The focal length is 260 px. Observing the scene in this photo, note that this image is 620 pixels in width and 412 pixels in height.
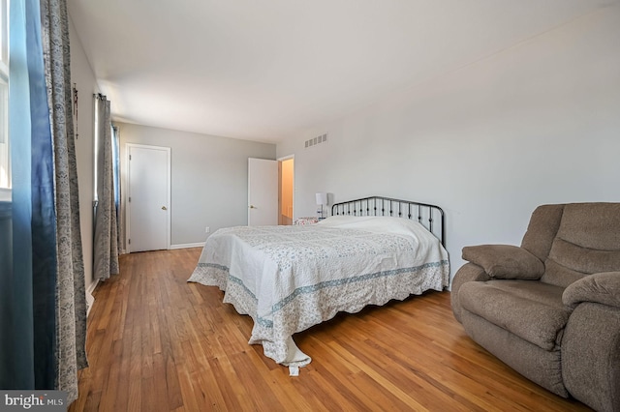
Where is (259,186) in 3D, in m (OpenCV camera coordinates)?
(-1.21, -0.47, 6.11)

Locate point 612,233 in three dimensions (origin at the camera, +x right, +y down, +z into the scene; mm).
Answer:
(1964, 179, 1671)

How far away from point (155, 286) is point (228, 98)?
2.62 m

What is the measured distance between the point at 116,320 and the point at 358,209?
3197 mm

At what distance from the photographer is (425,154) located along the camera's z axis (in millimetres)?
3117

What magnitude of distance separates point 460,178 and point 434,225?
615 millimetres

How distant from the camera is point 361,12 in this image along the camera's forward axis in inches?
76.9

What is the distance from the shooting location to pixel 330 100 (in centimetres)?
371

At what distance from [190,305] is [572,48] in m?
4.01

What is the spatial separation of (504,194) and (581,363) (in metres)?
1.62

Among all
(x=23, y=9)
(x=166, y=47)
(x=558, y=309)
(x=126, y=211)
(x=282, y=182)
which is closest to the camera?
(x=23, y=9)

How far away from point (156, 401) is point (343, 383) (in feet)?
3.25

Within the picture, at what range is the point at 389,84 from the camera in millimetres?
3201

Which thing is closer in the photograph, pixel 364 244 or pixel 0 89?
pixel 0 89

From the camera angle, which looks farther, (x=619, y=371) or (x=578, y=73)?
(x=578, y=73)

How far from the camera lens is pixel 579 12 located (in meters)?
1.98

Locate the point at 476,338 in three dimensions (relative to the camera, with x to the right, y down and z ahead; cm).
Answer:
(111, 89, 173)

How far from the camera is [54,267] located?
1.12 meters

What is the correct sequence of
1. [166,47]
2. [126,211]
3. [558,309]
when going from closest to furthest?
[558,309] < [166,47] < [126,211]

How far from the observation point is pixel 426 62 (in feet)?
8.75

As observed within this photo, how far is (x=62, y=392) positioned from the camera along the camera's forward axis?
1116 mm

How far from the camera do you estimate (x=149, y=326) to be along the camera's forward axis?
6.86 feet
